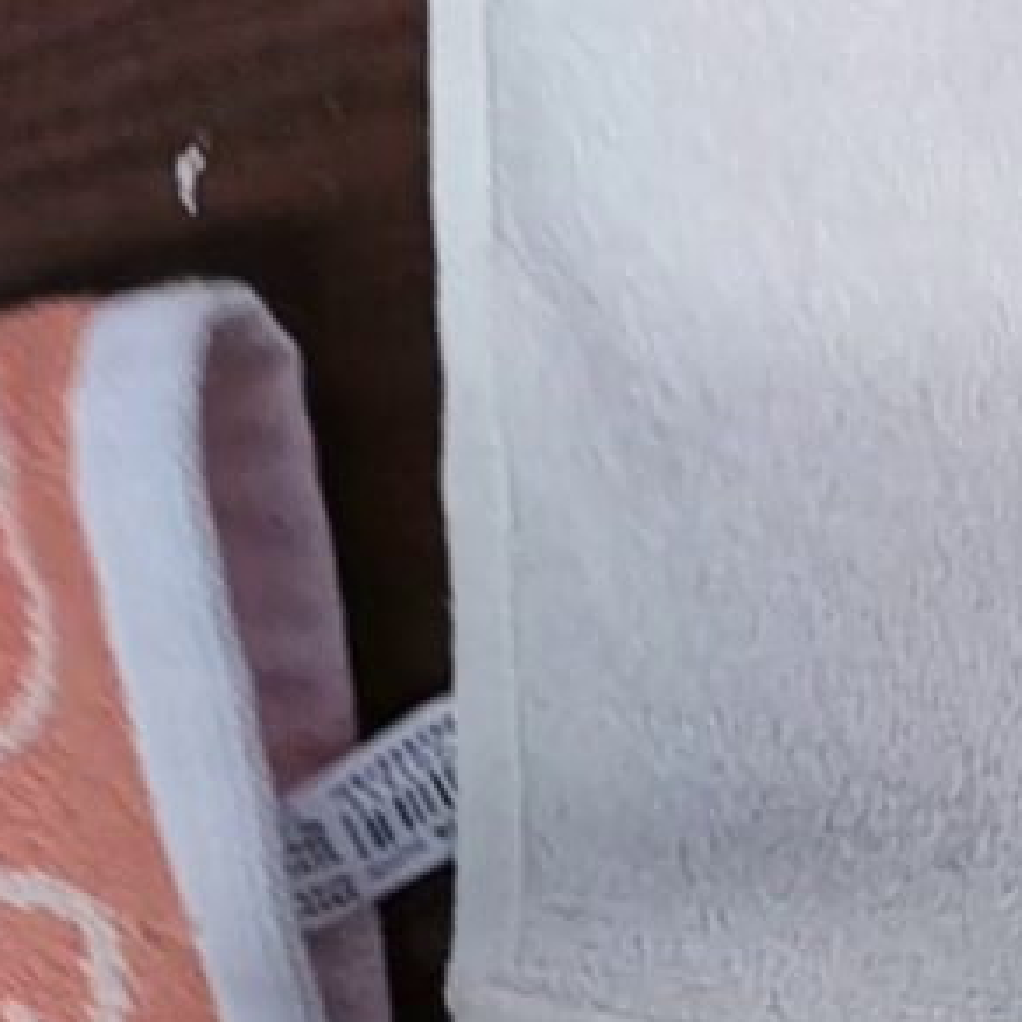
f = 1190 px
Looking through the camera, the towel near (936, 211) is about 9 cm away.
The physical width of the barcode label near (369, 827) comes out to 2 cm.
